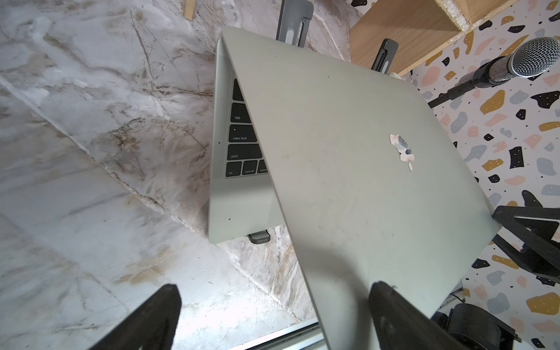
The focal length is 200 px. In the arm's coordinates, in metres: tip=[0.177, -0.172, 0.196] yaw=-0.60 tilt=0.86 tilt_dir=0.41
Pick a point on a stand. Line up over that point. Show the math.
Stand: at (296, 18)
Spot straight below the gripper: (199, 255)
Offset right in the image ~ 0.032 m
Offset up in the image ~ 0.195 m
Image right, in the arm's axes = (cos(yaw), sin(yaw)) = (cos(-0.60), sin(-0.60)) = (0.825, -0.565)
Image up, in the arm's axes = (-sin(yaw), cos(yaw)) = (0.565, 0.825)
Move = offset right * image right + offset up * image up = 0.032 * (0.825, -0.565) + 0.195 * (0.565, 0.825) = (0.137, 0.143) m
New position = tip + move = (0.177, -0.172) + (0.137, 0.143) = (0.314, -0.029) m
Distance to move = sqrt(0.137**2 + 0.143**2) = 0.198 m
Lined up already (within 0.02 m)? 0.198 >= 0.02, so no
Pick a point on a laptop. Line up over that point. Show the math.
Laptop: at (224, 208)
Spot straight below the gripper: (199, 255)
Offset right in the image ~ 0.016 m
Offset up in the image ~ 0.052 m
Image right, in the arm's axes = (cos(yaw), sin(yaw)) = (cos(-0.60), sin(-0.60)) = (0.825, -0.565)
Image up, in the arm's axes = (-sin(yaw), cos(yaw)) = (0.565, 0.825)
Move = offset right * image right + offset up * image up = 0.016 * (0.825, -0.565) + 0.052 * (0.565, 0.825) = (0.043, 0.034) m
New position = tip + move = (0.177, -0.172) + (0.043, 0.034) = (0.220, -0.138) m
Distance to move = sqrt(0.043**2 + 0.034**2) = 0.055 m
Lined up already (within 0.02 m)? 0.055 >= 0.02, so no
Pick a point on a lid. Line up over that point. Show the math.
Lid: at (348, 181)
Spot straight below the gripper: (199, 255)
Offset right in the image ~ 0.052 m
Offset up in the image ~ 0.057 m
Image right, in the arm's axes = (cos(yaw), sin(yaw)) = (cos(-0.60), sin(-0.60)) = (0.825, -0.565)
Image up, in the arm's axes = (-sin(yaw), cos(yaw)) = (0.565, 0.825)
Move = offset right * image right + offset up * image up = 0.052 * (0.825, -0.565) + 0.057 * (0.565, 0.825) = (0.075, 0.018) m
New position = tip + move = (0.177, -0.172) + (0.075, 0.018) = (0.252, -0.154) m
Distance to move = sqrt(0.075**2 + 0.018**2) = 0.077 m
Lined up already (within 0.02 m)? 0.077 >= 0.02, so no
